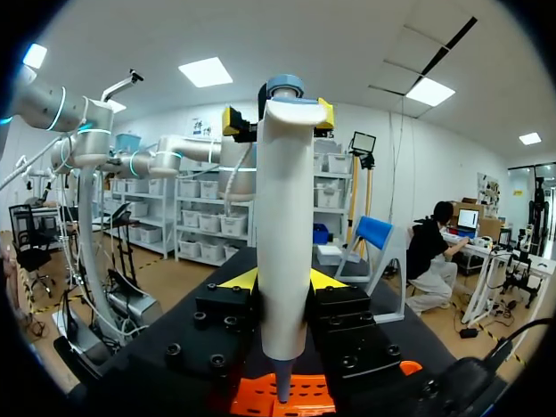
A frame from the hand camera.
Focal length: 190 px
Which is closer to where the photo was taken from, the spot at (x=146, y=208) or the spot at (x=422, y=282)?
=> spot at (x=422, y=282)
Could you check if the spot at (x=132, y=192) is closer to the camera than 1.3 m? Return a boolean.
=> False
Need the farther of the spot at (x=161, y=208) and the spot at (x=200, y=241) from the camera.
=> spot at (x=161, y=208)
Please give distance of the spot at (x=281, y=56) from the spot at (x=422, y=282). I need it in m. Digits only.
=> 2.78
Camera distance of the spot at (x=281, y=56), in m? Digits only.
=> 1.60
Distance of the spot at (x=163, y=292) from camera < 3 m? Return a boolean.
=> True
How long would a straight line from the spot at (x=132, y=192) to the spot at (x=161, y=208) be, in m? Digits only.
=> 0.65
